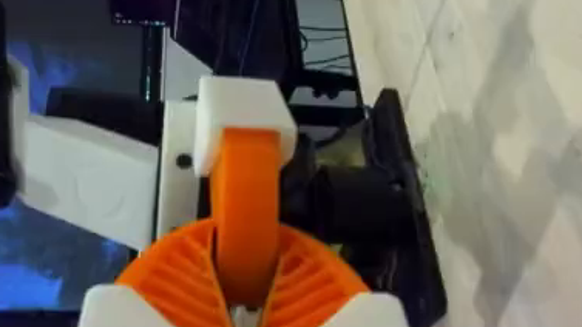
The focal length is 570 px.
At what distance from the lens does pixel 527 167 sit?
32.0 cm

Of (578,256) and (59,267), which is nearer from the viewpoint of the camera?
(578,256)

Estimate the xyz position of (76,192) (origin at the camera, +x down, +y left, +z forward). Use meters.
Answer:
(0.016, 0.121, 0.307)

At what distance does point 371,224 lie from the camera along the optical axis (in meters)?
0.427

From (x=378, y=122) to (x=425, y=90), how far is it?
6.4 centimetres

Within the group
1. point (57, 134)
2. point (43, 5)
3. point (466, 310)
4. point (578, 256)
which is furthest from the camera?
point (43, 5)

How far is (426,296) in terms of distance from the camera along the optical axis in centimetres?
40.4

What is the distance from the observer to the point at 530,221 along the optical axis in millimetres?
314

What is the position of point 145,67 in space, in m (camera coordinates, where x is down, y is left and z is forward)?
(-0.492, 0.742, 2.853)

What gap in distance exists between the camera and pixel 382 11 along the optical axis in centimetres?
54.3

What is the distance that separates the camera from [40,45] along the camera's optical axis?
9.448 feet

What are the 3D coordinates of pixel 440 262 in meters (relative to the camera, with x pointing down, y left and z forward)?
(0.071, -0.104, 0.406)

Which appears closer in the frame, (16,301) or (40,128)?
(40,128)

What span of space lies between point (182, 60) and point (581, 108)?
2.413 metres

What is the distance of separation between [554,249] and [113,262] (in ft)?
8.201

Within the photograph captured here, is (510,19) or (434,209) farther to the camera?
(434,209)

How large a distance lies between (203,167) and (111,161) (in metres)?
0.075

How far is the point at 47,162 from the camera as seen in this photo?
0.308m

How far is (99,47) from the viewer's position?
2953 mm

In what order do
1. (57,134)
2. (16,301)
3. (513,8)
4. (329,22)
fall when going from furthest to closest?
(329,22)
(16,301)
(513,8)
(57,134)

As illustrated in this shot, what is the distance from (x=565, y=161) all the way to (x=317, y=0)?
2.525m

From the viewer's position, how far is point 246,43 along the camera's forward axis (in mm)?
1044

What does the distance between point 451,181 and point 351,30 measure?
280 mm
